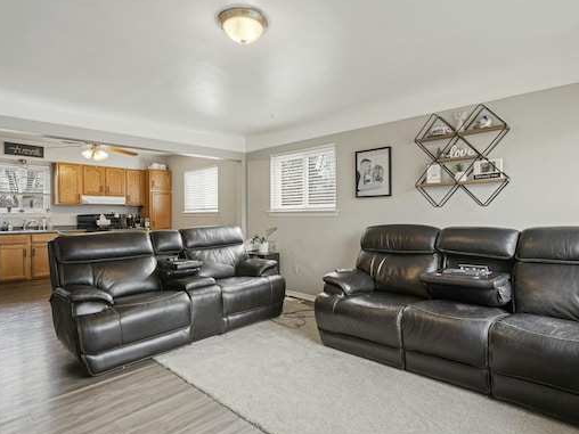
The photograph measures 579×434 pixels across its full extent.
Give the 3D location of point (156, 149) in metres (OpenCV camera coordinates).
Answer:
(-1.91, -0.97, 5.15)

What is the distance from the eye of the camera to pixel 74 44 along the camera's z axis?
2799mm

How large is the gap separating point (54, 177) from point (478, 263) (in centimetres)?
767

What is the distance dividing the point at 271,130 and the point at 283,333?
3.19 m

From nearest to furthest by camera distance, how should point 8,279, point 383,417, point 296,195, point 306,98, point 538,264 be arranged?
point 383,417
point 538,264
point 306,98
point 296,195
point 8,279

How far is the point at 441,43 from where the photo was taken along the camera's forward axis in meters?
2.70

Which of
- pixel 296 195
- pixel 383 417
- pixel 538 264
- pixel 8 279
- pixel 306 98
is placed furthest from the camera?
pixel 8 279

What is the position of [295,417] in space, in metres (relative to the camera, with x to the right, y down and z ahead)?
(0.04, 1.22, 2.12)

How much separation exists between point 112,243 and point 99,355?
3.83ft

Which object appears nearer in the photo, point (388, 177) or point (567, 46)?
point (567, 46)

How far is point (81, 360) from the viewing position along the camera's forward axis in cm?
268

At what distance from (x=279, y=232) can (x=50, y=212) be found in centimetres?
501

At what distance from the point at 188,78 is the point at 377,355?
3.09 meters

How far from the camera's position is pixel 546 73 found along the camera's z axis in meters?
2.98

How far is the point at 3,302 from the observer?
202 inches

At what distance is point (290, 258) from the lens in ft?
17.6

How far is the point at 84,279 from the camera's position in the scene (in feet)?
10.6

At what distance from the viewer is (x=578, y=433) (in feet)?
6.13

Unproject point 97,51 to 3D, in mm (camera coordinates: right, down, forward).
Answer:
(-1545, -1336, 2907)

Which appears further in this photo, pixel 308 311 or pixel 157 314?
pixel 308 311

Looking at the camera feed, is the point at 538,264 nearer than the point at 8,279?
Yes

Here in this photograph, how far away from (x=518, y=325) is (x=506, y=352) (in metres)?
0.21

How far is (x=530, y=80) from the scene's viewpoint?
3.07 m
